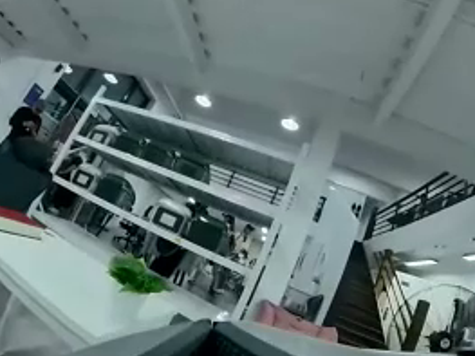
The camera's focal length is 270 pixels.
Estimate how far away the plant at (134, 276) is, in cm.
70.9
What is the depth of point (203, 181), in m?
2.083
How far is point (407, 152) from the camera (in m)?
2.173
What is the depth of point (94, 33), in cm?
311.4
